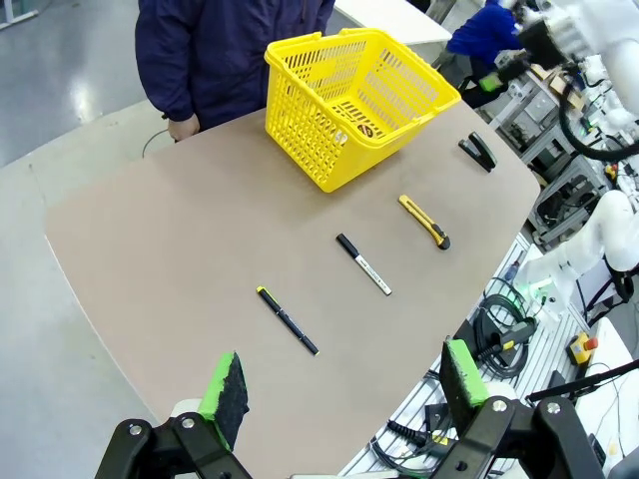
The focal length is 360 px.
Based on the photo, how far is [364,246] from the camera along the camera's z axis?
65.1 centimetres

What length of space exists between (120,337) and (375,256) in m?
0.446

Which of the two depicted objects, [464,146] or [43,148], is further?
[43,148]

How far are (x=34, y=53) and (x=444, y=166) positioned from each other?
2.634 m

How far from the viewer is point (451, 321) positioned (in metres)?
0.642

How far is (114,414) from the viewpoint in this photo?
1059 mm

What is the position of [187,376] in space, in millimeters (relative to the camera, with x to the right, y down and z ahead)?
(-178, 182, 448)

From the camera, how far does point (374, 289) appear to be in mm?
617

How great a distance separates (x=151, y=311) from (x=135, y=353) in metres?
0.065

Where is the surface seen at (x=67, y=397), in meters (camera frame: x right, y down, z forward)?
(-0.920, 0.568, 1.012)

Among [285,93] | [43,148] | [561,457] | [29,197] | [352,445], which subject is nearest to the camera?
[561,457]

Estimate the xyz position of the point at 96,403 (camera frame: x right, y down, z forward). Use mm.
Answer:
(-806, 585, 1049)

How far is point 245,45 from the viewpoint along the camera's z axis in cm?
66.2

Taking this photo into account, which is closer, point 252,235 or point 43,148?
point 252,235

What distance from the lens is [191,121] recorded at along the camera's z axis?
0.792 m

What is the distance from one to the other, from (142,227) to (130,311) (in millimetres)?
138

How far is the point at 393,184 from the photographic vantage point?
0.755m

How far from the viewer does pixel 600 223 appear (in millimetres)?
724

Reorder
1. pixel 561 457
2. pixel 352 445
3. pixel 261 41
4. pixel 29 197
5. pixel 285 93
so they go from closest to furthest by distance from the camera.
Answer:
pixel 561 457, pixel 352 445, pixel 285 93, pixel 261 41, pixel 29 197

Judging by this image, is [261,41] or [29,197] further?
[29,197]

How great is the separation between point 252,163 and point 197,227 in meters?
0.170

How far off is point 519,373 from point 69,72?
2659 mm

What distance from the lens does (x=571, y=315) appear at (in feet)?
3.302
